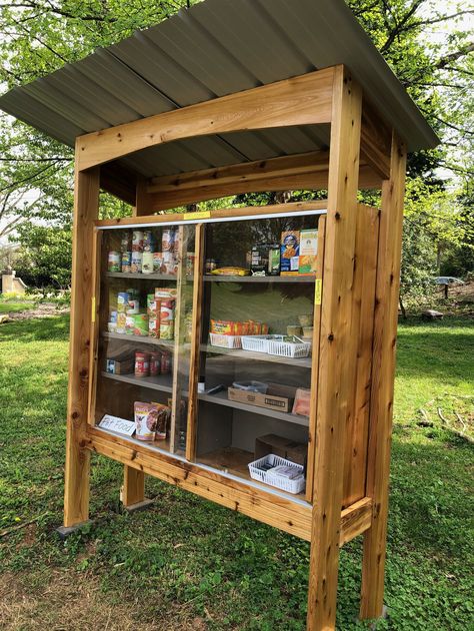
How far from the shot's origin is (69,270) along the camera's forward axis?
9.78 metres

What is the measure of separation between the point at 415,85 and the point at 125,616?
20.4 feet

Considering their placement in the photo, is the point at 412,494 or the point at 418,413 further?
the point at 418,413

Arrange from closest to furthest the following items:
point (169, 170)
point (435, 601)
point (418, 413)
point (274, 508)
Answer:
point (274, 508) → point (435, 601) → point (169, 170) → point (418, 413)

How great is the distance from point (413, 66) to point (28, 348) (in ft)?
27.2

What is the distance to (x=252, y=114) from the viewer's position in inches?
88.0

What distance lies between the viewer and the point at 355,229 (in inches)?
86.4

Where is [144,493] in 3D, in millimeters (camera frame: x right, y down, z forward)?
(-730, 1409, 3830)

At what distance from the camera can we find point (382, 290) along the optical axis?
243cm

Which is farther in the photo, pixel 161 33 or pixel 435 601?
pixel 435 601

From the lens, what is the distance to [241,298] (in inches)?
114

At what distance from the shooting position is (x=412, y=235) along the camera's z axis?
1367 cm

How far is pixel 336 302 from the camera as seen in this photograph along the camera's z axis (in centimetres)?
204

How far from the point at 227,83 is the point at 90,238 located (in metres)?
1.45

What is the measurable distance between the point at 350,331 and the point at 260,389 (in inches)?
27.0

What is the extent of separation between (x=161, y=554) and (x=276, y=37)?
113 inches

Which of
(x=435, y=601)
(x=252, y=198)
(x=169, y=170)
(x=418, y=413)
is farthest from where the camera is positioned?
(x=252, y=198)

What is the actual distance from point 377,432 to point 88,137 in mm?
2456

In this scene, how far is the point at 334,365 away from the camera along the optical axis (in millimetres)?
2049

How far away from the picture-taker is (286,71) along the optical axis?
81.5 inches

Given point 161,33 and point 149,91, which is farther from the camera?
point 149,91

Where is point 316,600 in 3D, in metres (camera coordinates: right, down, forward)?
(0.34, 1.20, 2.05)

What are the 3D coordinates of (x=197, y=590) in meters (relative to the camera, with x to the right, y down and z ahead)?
(-0.22, 1.52, 2.68)
